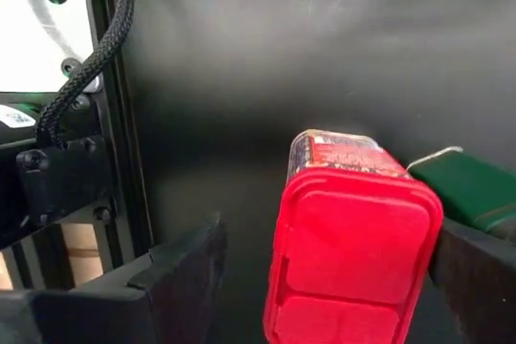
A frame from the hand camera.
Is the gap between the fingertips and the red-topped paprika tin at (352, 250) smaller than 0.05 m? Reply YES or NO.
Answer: YES.
